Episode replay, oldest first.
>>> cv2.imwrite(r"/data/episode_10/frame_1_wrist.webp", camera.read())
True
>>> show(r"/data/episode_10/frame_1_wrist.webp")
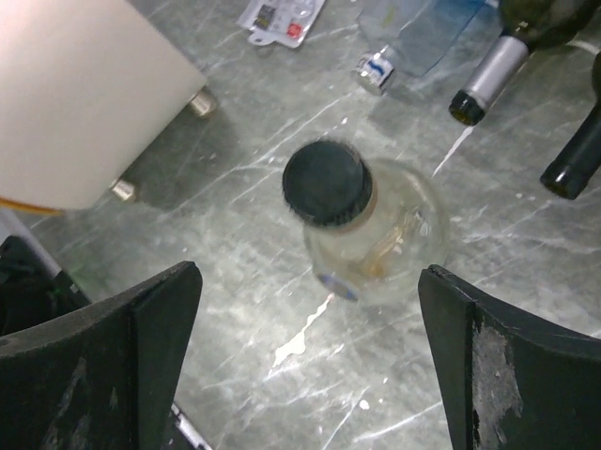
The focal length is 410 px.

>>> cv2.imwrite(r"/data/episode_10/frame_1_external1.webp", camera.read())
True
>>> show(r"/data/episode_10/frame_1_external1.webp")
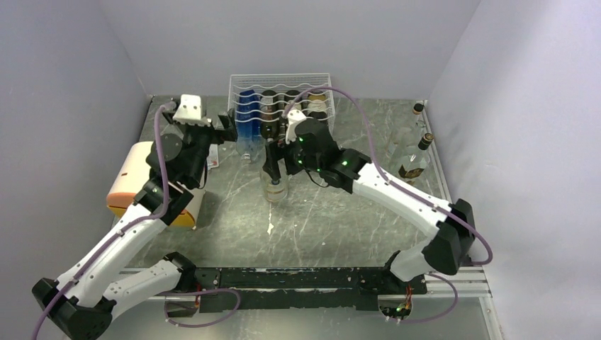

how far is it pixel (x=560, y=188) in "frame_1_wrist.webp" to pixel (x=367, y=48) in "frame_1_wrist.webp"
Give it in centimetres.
22.4
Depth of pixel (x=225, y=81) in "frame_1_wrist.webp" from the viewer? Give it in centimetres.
44.6
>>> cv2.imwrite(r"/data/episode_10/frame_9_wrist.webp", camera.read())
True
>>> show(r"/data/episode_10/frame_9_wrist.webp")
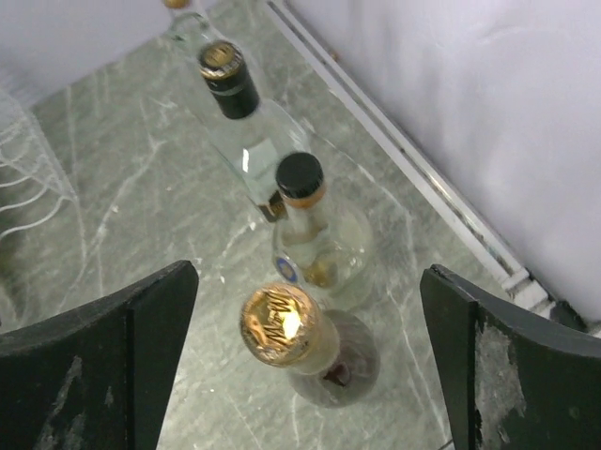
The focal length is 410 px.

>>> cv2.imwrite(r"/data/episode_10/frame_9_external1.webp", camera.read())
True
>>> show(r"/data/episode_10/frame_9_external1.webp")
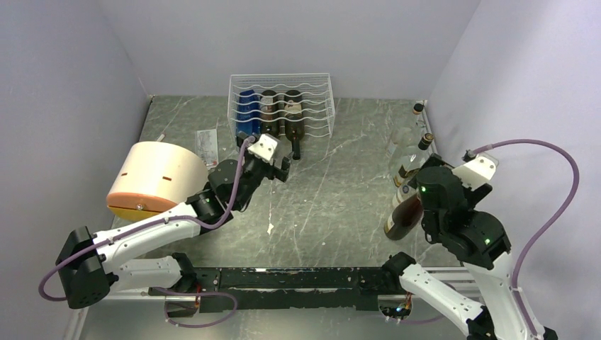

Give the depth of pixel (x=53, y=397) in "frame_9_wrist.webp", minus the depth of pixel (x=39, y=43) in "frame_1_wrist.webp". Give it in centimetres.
-18.6
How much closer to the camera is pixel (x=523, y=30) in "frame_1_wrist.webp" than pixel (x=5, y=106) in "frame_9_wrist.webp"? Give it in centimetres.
25.5
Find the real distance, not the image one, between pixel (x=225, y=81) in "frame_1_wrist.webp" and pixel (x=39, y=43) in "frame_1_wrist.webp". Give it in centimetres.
20.7
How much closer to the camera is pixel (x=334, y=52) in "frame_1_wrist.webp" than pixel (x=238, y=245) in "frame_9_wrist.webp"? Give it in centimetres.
9.9
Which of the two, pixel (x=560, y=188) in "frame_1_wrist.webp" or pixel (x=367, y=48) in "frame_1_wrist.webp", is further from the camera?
pixel (x=367, y=48) in "frame_1_wrist.webp"
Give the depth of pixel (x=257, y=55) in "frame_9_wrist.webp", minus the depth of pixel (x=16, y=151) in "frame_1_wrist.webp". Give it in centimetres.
33.0
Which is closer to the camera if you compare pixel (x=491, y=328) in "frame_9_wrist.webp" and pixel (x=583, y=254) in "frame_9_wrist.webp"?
pixel (x=491, y=328) in "frame_9_wrist.webp"
